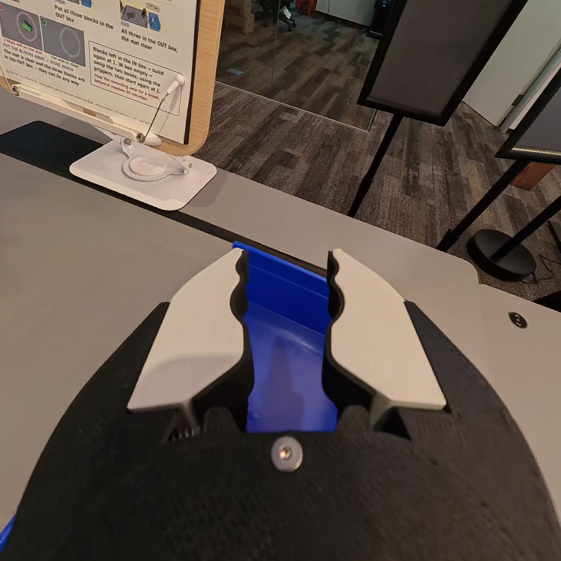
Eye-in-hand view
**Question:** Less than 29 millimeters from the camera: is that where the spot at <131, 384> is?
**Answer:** no

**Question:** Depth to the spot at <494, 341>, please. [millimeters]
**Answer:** 458

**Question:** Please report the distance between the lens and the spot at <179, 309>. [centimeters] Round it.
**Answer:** 9

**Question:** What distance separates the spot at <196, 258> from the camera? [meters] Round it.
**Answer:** 0.43

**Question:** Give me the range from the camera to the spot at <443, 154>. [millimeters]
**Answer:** 2394

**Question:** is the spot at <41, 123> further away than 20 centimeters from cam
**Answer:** yes

